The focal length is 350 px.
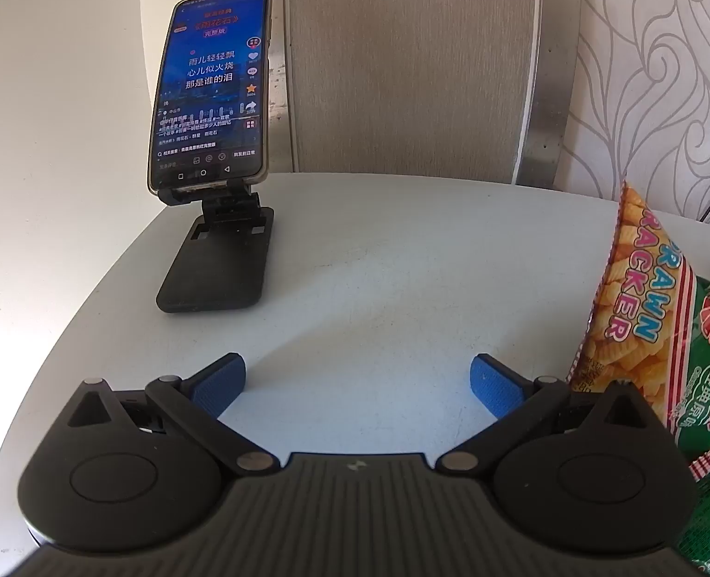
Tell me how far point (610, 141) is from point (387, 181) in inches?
14.42

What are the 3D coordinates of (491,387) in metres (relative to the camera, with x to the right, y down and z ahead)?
(0.053, 0.039, 0.123)

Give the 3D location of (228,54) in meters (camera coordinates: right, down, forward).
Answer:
(-0.082, -0.150, 0.175)

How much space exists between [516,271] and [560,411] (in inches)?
5.99

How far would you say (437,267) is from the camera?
0.22m

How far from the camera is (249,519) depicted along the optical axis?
0.04m

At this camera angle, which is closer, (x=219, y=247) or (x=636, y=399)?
(x=636, y=399)

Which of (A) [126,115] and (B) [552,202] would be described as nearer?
(B) [552,202]

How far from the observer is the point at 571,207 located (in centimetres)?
29.1

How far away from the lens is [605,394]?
7.9 cm

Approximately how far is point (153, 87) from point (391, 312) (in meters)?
0.49

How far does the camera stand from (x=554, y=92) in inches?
11.84

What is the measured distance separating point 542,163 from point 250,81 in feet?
1.14

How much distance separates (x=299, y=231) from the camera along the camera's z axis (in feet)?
0.82

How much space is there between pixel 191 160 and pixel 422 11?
11.66 inches

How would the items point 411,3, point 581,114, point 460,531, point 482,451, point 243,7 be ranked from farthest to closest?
point 581,114 > point 411,3 > point 243,7 > point 482,451 > point 460,531

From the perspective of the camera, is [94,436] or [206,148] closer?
[94,436]

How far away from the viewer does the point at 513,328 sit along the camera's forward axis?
17.6 cm

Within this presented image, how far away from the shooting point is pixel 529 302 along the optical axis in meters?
0.19

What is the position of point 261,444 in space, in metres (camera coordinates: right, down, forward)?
(-0.039, 0.064, 0.129)

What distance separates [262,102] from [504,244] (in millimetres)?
193

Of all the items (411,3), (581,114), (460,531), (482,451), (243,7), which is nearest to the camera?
(460,531)

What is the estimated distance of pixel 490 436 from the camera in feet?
0.22
